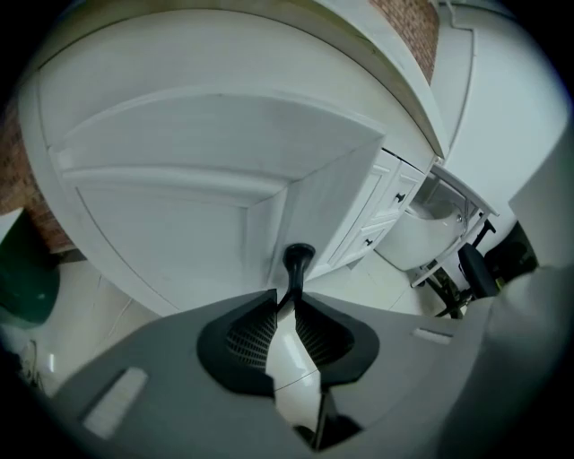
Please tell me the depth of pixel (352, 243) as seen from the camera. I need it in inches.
About 17.7 in
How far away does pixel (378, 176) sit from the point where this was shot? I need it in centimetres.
About 25.5 cm
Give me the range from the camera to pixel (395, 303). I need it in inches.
About 26.6 in
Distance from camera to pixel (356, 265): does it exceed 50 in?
No
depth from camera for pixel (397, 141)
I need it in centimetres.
About 20.4 cm
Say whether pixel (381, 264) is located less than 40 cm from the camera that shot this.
No
